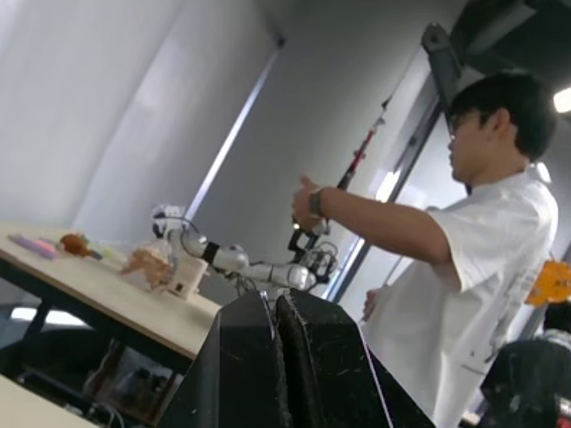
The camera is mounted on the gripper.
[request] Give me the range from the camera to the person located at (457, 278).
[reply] 109.4 centimetres
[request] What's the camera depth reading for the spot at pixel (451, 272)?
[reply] 110.3 centimetres
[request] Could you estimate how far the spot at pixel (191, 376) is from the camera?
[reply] 7.1 centimetres
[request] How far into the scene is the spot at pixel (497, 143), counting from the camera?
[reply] 122.5 centimetres
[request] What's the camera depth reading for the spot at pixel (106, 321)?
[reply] 123.8 centimetres
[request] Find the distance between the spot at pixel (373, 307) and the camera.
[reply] 124.7 centimetres
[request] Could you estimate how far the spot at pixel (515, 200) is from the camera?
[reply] 116.4 centimetres
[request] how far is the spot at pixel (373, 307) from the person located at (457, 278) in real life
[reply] 21.6 centimetres
